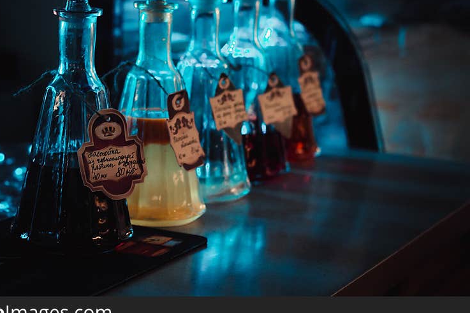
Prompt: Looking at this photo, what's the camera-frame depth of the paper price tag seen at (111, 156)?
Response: about 107.9 centimetres

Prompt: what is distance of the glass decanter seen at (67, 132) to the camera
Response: about 107.8 centimetres

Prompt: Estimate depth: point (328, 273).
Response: about 108.1 centimetres

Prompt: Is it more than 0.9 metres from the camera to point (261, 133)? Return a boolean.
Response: true

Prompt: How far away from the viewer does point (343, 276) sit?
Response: about 107.4 centimetres

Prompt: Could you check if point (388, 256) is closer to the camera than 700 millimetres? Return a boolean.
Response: false

